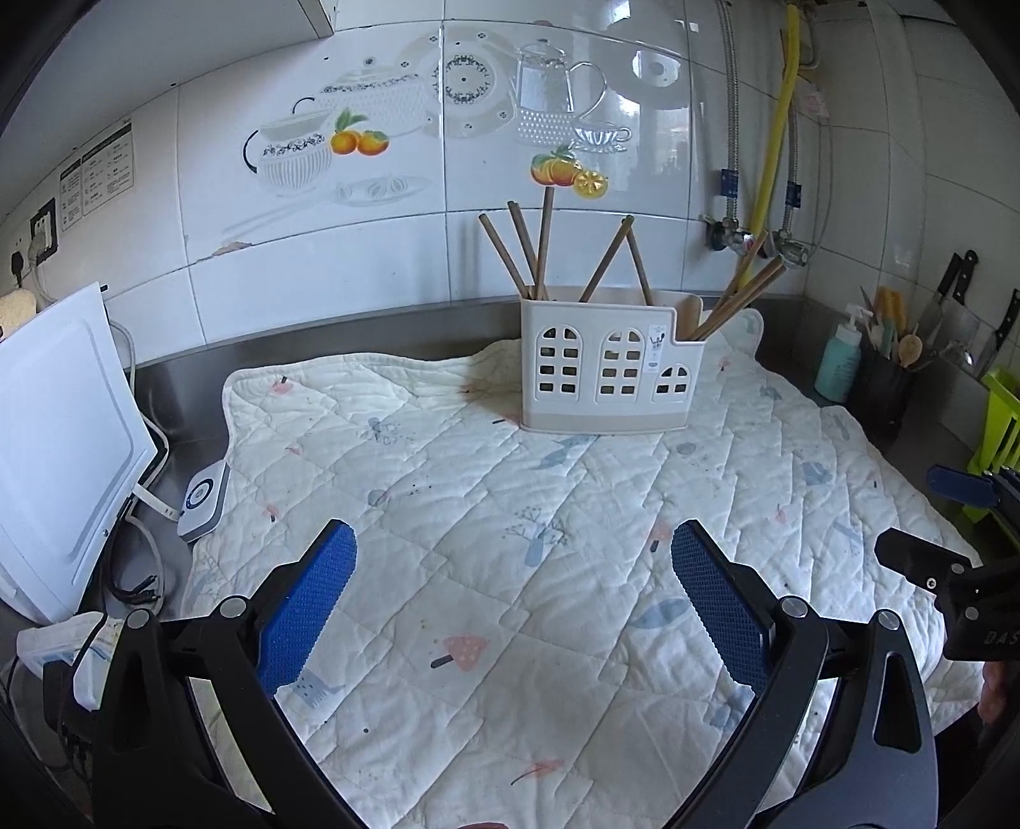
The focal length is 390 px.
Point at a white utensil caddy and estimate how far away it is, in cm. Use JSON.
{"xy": [607, 364], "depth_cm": 37.2}
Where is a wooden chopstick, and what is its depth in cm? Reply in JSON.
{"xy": [518, 280], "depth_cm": 33.9}
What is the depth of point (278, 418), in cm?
41.3
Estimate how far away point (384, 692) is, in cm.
18.2
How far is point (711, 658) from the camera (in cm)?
19.4
